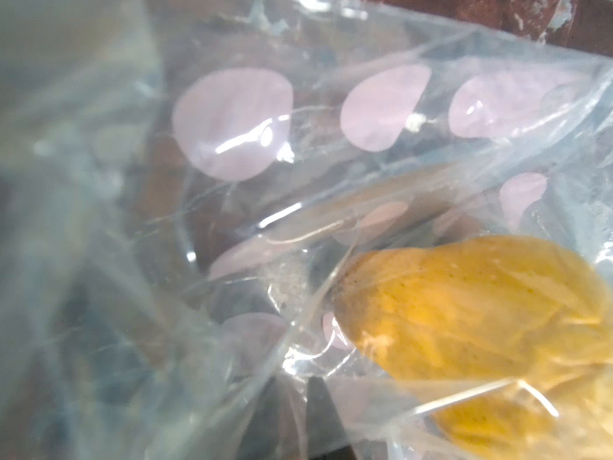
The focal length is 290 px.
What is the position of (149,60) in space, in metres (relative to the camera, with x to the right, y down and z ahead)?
(-0.037, -0.037, 0.066)

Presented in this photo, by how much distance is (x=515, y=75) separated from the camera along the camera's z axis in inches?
4.59

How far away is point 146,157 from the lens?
71 mm

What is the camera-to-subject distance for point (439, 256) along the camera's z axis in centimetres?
10.5

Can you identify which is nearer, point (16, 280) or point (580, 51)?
point (16, 280)

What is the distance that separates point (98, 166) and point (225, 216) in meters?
0.033

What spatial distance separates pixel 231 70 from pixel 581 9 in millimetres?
148

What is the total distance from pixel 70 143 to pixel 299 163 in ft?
0.187

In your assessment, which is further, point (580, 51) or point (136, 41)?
point (580, 51)

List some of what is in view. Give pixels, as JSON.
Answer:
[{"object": "pear", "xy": [501, 347]}]

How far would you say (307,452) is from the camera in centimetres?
6.6

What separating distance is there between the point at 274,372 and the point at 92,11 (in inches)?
4.11

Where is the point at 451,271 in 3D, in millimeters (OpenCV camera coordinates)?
(48, 13, 102)

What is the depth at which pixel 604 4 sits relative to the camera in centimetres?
12.8

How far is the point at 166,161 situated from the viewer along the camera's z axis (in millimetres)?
73

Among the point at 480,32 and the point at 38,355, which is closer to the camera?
the point at 38,355

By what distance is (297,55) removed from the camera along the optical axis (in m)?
0.080

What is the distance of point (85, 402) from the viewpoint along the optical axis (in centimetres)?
8.1
